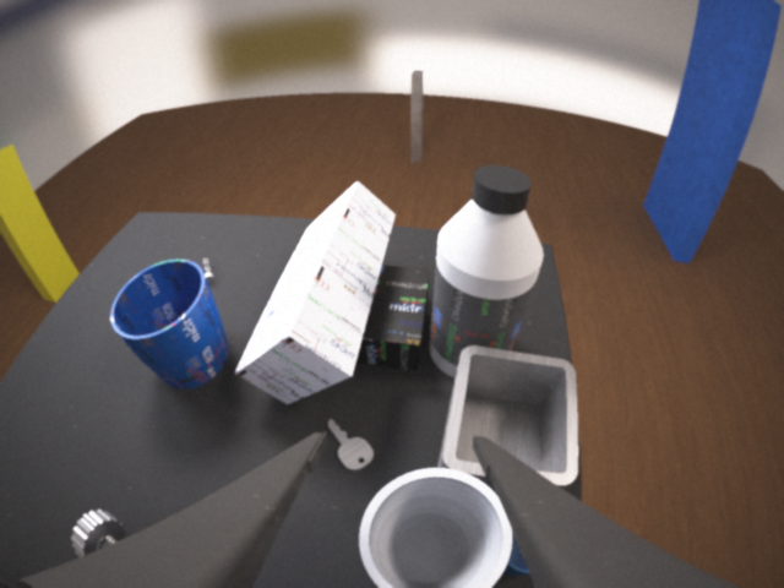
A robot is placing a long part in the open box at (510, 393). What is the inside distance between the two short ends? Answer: 6.6 cm
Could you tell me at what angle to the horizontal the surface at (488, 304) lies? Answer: 90 deg
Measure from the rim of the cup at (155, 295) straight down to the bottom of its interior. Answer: 6.5 cm
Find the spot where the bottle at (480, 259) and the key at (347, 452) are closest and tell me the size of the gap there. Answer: 7.6 cm
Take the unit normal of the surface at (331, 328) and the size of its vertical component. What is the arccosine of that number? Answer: 45 deg
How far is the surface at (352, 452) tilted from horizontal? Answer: 1 deg
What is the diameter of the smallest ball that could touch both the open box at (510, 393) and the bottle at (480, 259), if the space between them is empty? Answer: 0.8 cm
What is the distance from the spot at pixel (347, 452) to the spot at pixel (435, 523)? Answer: 7.0 cm
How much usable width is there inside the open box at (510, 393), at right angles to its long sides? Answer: 5.8 cm
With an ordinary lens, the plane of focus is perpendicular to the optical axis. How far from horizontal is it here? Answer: 45 deg
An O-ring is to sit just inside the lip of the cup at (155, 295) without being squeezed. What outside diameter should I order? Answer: 7.2 cm
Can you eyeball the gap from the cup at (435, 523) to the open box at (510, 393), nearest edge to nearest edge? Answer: 0.7 cm
